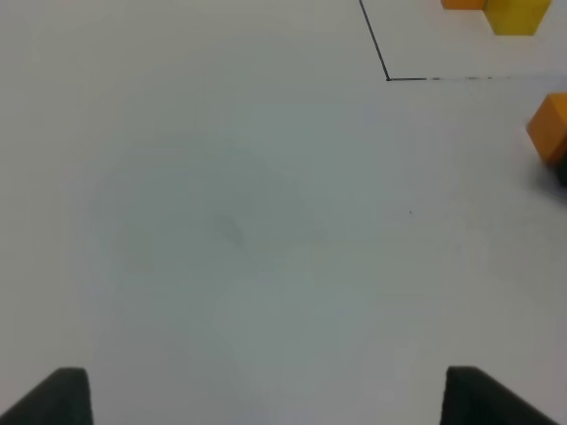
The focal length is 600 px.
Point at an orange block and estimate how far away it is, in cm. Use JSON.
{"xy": [548, 124], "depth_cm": 46.8}
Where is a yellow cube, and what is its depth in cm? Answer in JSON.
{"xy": [511, 17], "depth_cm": 54.6}
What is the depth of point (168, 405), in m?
0.337
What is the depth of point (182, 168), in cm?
43.7
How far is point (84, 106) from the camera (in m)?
0.464
